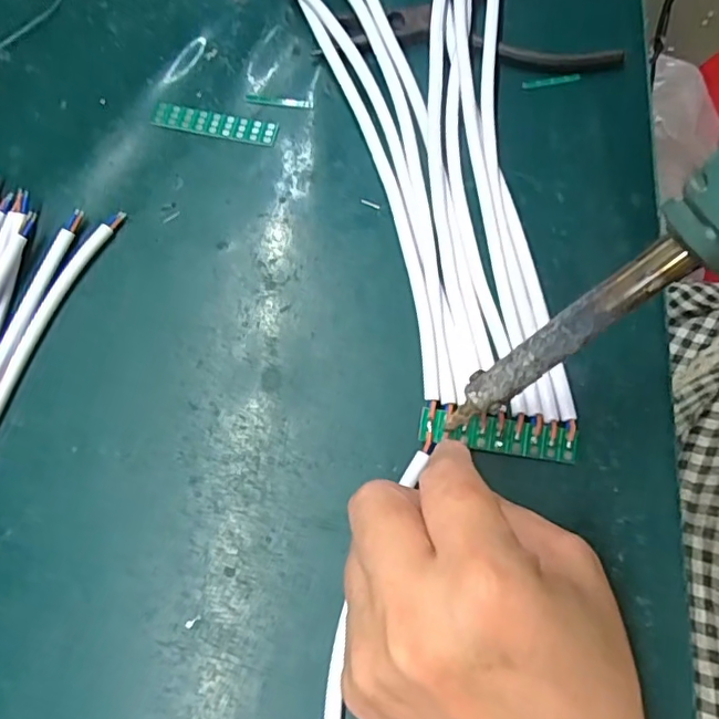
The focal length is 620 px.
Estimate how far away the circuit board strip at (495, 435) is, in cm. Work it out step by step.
Edges: (418, 423), (576, 446)
Actual span ≈ 6.4 cm
Span in the image = sqrt((576 - 418)^2 + (446 - 423)^2) = 160 px
Distance = focal length * actual span / span in the image = 620 * 6.4 / 160 = 24.8 cm
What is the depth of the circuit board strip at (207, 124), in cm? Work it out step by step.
Edges: (153, 113), (276, 136)
Actual span ≈ 6.2 cm
Span in the image = sqrt((276 - 153)^2 + (136 - 113)^2) = 125 px
Distance = focal length * actual span / span in the image = 620 * 6.2 / 125 = 30.8 cm
